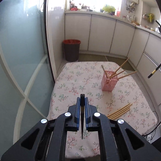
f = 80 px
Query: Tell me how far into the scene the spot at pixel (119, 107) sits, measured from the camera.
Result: It's 0.364 meters away.
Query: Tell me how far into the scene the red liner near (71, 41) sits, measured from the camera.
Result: It's 1.090 meters away.
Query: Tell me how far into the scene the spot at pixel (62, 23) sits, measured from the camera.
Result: It's 0.818 meters away.
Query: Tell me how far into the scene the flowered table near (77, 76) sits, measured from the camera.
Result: It's 0.523 meters away.
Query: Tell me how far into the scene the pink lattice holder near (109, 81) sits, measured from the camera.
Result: It's 0.385 meters away.
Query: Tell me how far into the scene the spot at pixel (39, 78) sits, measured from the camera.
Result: It's 0.295 meters away.
